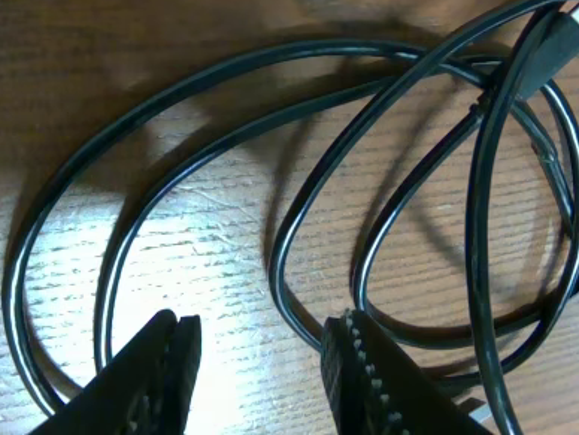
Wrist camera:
Is the plug at x=546, y=47 on the gripper's line, within 4.9 cm?
no

